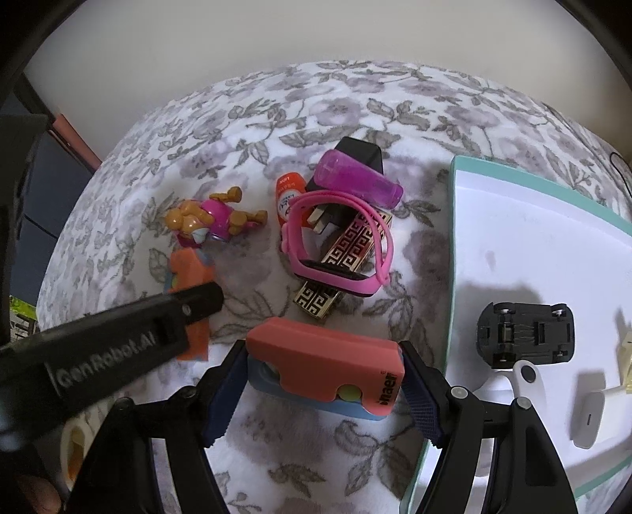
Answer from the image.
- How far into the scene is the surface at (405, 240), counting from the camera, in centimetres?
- Around 15.4 centimetres.
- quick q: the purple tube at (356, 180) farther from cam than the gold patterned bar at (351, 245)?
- no
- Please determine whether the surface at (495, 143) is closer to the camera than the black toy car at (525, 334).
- no
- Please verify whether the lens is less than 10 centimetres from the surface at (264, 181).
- no
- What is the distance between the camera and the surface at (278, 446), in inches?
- Close to 4.8 inches.
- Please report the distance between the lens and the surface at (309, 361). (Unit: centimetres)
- The depth is 9.2 centimetres.
